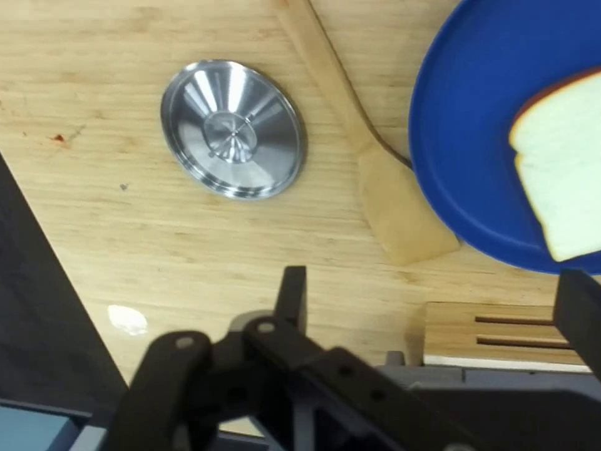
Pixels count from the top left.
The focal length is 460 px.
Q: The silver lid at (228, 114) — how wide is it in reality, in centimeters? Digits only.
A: 12
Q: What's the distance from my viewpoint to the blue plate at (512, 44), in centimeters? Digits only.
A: 29
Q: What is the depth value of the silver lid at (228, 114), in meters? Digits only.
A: 0.36
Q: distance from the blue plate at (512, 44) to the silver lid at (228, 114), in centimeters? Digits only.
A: 21
